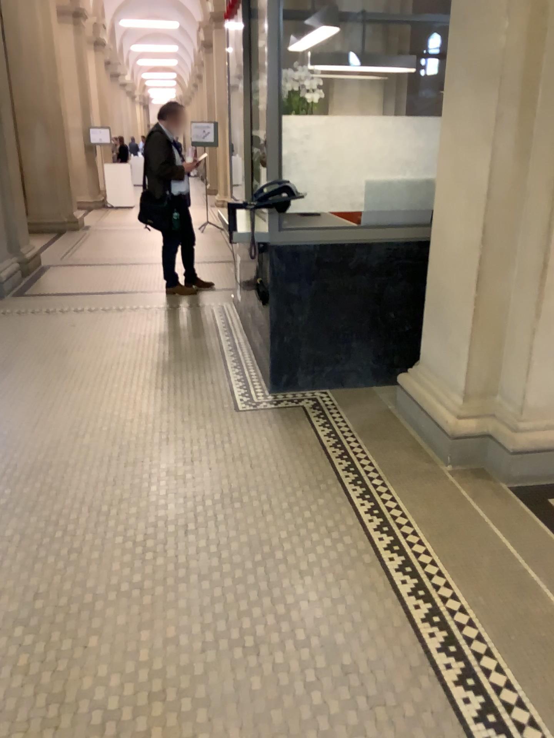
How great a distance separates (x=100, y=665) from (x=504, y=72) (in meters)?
2.63

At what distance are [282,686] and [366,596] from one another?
46cm

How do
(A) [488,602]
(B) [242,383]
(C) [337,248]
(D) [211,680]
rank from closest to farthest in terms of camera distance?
(D) [211,680] → (A) [488,602] → (C) [337,248] → (B) [242,383]

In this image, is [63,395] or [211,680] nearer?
[211,680]

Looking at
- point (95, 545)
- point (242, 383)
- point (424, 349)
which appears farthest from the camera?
point (242, 383)

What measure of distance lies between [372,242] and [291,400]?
1.05 meters

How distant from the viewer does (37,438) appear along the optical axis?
3.20 m

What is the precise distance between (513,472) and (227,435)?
1.42m

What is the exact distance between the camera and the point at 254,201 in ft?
10.5

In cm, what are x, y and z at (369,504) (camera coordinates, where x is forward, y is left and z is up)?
(260, -39, -59)

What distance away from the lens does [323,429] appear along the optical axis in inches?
130

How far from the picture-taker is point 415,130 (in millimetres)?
3428

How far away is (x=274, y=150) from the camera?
3369 millimetres

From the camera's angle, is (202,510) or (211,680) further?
(202,510)

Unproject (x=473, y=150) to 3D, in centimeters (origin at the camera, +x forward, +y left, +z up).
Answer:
(267, -85, 95)

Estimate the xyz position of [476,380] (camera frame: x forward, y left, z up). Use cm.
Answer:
(289, -94, -7)

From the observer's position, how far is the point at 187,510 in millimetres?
2568

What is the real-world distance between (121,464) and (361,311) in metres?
1.67

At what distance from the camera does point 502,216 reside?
2.65m

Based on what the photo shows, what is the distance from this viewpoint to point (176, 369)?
4.16 meters

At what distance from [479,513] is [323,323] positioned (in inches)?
61.1

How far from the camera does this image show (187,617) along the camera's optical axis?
1.98 metres
